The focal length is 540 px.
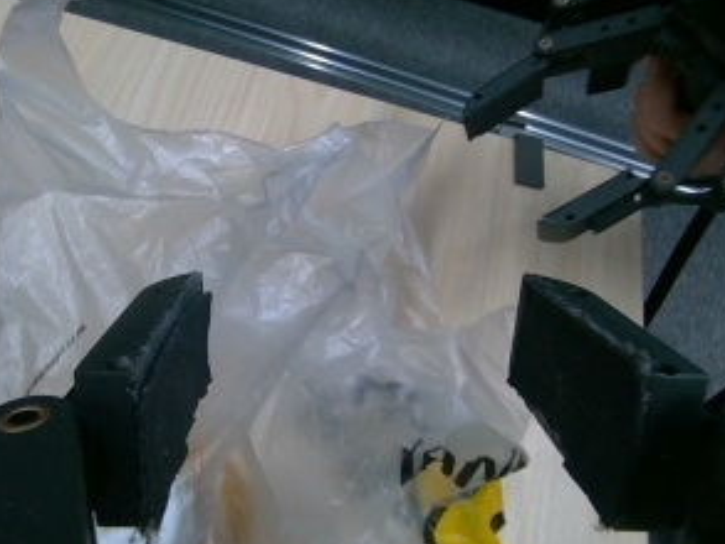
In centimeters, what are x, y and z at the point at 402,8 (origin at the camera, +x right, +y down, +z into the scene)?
(9.8, -67.0, 138.3)

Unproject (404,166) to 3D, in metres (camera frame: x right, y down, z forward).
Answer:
(0.022, -0.057, 0.296)

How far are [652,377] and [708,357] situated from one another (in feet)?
4.249

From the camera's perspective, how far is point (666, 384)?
7.0 cm

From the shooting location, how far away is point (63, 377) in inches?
4.76

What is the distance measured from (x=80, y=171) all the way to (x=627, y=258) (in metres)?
0.345

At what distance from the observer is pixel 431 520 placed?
0.846 ft

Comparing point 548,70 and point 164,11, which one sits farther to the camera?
point 164,11

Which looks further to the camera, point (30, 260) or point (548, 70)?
point (548, 70)

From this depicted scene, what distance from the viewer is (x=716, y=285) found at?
48.88 inches

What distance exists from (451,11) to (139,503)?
1.538 meters

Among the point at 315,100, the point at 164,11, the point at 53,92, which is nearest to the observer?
the point at 53,92

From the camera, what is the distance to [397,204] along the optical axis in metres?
0.293

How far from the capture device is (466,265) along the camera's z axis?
34.8 centimetres

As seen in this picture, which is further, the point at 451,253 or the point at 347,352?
the point at 451,253

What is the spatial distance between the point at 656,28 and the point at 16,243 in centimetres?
25.0

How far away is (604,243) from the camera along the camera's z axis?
0.377 m

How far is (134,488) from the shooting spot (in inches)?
2.65

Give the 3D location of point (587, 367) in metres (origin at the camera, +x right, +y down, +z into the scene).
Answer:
(0.033, 0.014, 0.082)

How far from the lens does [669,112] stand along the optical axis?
268 mm

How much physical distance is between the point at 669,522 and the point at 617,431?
14 millimetres

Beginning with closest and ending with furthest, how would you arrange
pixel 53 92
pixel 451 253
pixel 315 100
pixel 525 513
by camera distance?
1. pixel 53 92
2. pixel 525 513
3. pixel 451 253
4. pixel 315 100

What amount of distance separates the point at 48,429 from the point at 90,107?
0.404 feet
